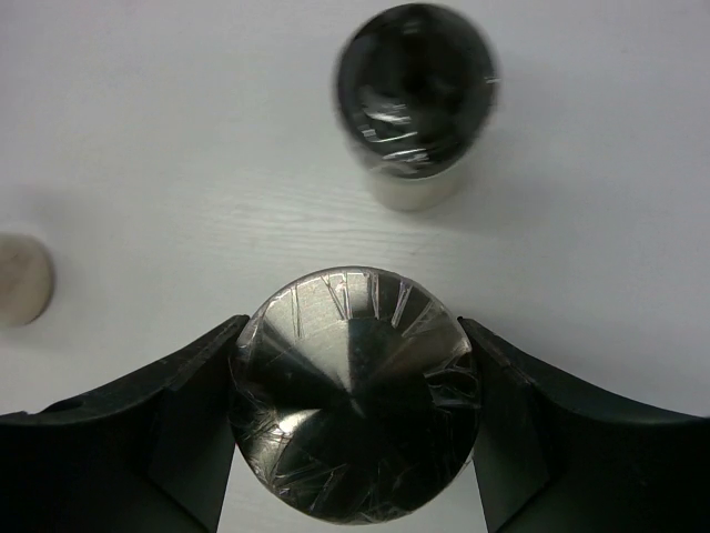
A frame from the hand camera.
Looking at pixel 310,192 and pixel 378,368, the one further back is pixel 310,192.
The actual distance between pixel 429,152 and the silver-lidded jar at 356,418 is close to 10 cm.
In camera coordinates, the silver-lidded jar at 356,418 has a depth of 10 cm.
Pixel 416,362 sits 10 cm from the camera.
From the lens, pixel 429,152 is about 16 cm away.
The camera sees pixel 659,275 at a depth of 25 cm.
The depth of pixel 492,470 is 11 cm.
